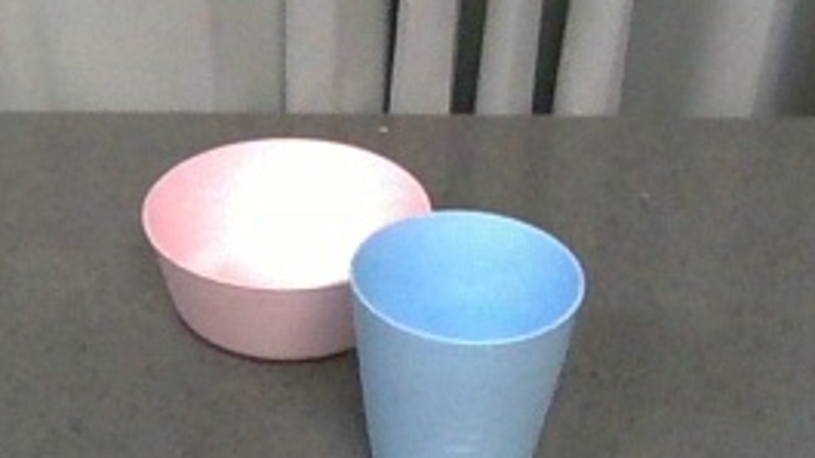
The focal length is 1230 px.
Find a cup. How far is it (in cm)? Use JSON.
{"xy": [469, 296], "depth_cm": 44.2}
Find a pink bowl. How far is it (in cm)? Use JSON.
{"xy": [256, 222], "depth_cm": 56.1}
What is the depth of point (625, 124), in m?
0.66
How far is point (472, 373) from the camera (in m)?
0.38
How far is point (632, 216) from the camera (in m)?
0.58
